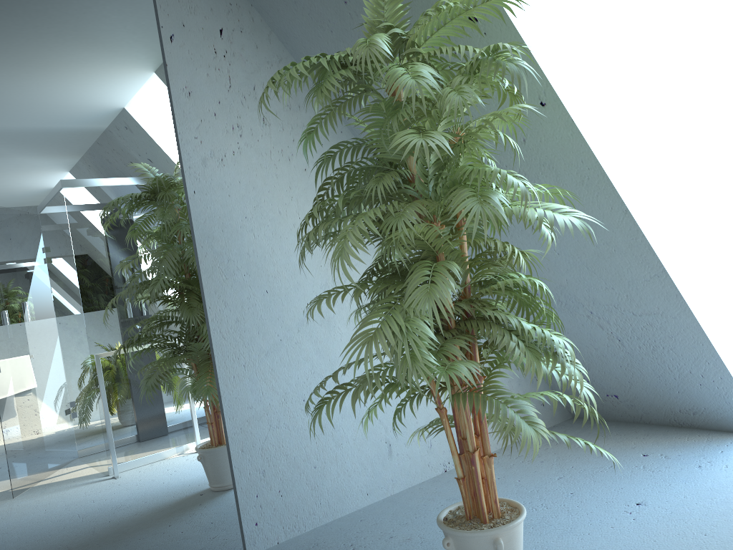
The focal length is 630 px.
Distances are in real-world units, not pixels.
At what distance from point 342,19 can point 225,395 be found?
65.4 inches

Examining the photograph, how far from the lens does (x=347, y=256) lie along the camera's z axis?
1.61m

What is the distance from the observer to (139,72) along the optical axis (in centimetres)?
261

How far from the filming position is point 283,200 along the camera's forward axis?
292 centimetres

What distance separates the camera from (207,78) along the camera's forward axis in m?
2.76

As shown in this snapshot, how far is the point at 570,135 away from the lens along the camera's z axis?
2.46 meters

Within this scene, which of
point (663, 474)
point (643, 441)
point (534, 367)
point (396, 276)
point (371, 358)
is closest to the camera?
point (371, 358)

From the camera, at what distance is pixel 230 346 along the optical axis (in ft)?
8.84

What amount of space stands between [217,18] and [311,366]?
1.62 metres

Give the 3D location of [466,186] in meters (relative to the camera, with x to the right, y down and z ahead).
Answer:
(0.27, -0.24, 1.73)

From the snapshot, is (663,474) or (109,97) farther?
(663,474)

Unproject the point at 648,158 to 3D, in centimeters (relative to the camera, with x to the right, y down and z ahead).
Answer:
(119, -49, 269)

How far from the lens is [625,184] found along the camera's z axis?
8.43 feet

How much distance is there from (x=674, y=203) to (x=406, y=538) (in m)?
1.83

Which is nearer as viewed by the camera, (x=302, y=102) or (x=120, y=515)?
(x=120, y=515)

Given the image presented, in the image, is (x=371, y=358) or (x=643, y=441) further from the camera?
(x=643, y=441)

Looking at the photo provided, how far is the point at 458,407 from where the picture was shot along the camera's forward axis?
1841 mm

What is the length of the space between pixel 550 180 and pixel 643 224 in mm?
417

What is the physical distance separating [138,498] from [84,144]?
4.51 ft

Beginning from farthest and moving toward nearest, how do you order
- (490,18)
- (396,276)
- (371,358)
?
(490,18) → (396,276) → (371,358)

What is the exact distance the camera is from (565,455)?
325 cm

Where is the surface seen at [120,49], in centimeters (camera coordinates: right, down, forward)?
(-100, -91, 257)

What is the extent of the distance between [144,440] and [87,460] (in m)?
0.21
